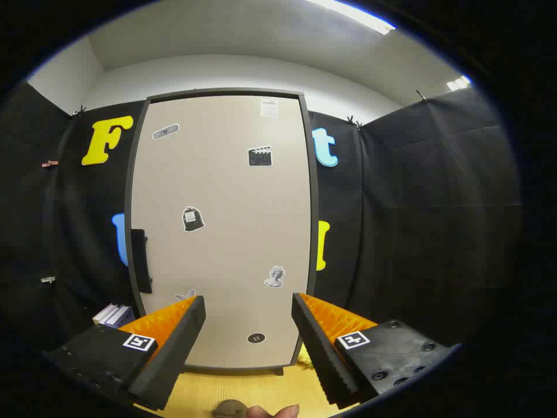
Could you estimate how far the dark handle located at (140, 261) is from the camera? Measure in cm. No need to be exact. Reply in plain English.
Looks like 28cm.
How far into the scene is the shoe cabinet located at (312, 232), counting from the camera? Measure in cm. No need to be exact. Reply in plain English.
35cm from the camera.
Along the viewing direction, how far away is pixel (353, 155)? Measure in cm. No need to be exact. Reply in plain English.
Close to 98cm.
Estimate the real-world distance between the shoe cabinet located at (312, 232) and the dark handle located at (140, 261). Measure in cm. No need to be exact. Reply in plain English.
34cm
